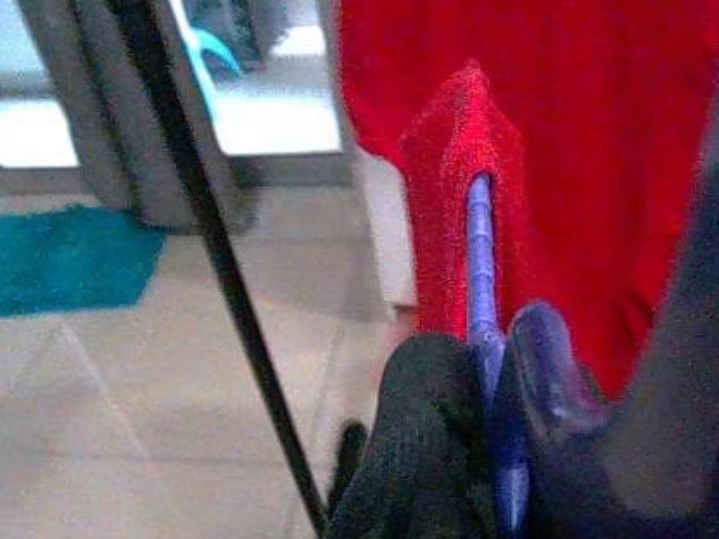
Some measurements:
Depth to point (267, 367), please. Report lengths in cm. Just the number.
68.1
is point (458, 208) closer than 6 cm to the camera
nope
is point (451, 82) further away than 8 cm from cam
yep
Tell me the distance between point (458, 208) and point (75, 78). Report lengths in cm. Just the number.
119.8
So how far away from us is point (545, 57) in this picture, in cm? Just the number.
34.8
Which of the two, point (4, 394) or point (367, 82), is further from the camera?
point (4, 394)
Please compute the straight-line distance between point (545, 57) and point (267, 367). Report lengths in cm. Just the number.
43.0
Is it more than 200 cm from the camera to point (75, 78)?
nope
